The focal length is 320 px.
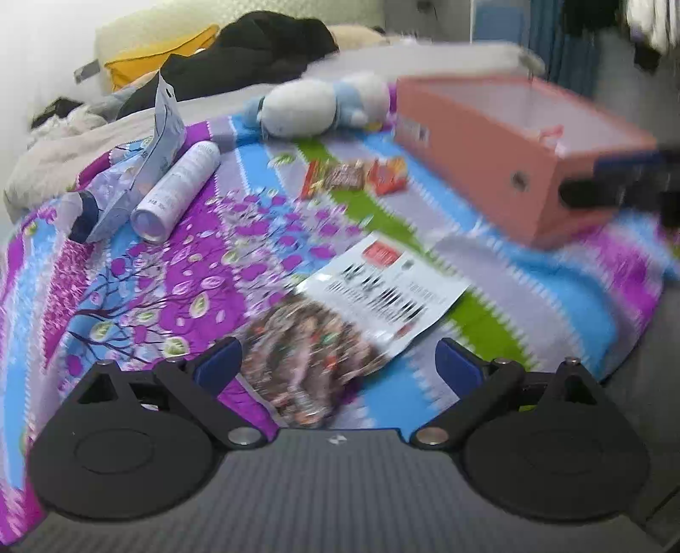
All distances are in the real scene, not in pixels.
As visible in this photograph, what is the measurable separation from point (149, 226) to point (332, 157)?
28.3cm

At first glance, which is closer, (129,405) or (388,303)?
(129,405)

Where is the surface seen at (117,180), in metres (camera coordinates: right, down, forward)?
(-0.347, -0.135, 0.393)

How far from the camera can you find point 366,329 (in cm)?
23.0

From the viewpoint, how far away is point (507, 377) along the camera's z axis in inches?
3.24

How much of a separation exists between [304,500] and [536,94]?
70.9 centimetres

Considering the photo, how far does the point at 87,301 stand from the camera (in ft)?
0.762

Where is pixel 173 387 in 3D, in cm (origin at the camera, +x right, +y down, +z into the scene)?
(-4.6, 3.3, 7.4)

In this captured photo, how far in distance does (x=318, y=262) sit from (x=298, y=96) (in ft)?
1.004

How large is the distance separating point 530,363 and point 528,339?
22 mm

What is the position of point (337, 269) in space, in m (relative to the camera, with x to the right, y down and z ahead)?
(-0.002, 0.002, 0.290)

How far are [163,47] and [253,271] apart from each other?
1.702 metres

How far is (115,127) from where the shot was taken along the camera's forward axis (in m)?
0.550

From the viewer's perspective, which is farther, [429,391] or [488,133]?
[488,133]

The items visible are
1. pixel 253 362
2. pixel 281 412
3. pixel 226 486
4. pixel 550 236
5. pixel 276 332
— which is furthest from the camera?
pixel 550 236

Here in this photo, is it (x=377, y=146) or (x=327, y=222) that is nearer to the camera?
(x=327, y=222)

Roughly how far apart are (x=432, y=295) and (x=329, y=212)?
0.551 feet

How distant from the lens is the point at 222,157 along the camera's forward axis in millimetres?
498

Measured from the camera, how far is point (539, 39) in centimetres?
162.4

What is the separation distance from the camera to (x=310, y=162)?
0.453 m

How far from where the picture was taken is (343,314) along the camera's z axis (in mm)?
244

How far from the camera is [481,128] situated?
29.4cm

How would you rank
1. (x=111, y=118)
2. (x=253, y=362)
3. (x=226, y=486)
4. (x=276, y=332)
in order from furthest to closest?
(x=111, y=118) → (x=276, y=332) → (x=253, y=362) → (x=226, y=486)
